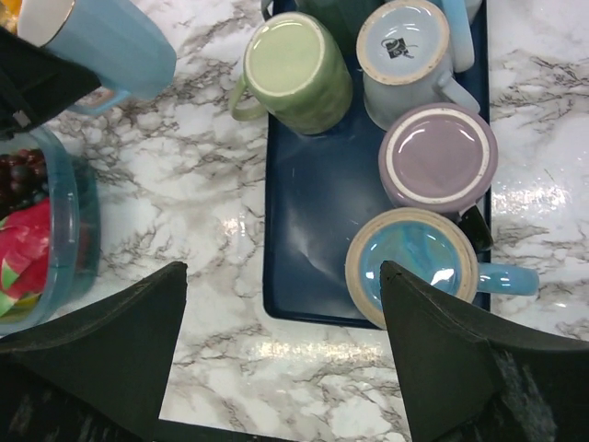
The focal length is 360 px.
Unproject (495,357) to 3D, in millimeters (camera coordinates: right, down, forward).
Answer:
(35, 24, 62)

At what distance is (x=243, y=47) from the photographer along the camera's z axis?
1.376 ft

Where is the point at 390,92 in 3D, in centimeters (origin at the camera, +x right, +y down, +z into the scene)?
(7.3, -10.2, 28.2)

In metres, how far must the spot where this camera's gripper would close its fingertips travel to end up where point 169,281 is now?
0.044

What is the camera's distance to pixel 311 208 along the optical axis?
1.239 ft

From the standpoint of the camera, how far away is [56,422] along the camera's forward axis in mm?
70

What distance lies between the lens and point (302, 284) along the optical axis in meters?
0.374

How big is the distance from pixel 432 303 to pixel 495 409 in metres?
0.034

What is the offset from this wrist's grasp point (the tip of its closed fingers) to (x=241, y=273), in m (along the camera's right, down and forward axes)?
(-0.055, 0.036, 0.253)

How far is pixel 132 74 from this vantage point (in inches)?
12.60

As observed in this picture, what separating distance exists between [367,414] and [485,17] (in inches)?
15.45

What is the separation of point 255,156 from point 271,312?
172 millimetres

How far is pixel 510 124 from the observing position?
12.70 inches

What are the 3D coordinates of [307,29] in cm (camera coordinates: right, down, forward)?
(0.9, -16.0, 29.6)

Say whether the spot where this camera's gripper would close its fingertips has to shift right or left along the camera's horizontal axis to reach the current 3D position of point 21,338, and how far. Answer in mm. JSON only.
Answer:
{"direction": "left", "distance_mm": 53}

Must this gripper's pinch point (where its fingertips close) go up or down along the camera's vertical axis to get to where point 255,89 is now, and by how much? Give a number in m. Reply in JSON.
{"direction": "up", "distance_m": 0.134}

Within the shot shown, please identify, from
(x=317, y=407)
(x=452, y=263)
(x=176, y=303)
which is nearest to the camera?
(x=176, y=303)

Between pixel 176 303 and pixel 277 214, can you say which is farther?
pixel 277 214

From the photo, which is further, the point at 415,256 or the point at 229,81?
the point at 229,81

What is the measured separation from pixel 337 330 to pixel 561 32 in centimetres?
33.9

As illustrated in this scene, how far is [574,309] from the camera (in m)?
0.298

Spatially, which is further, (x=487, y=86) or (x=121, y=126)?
(x=121, y=126)

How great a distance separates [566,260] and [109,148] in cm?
52.5

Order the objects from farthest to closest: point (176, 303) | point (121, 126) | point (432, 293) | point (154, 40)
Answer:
point (121, 126) > point (154, 40) > point (176, 303) > point (432, 293)

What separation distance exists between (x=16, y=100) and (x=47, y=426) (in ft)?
0.827

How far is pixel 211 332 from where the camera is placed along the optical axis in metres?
0.411

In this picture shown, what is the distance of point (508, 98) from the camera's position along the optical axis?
1.064ft
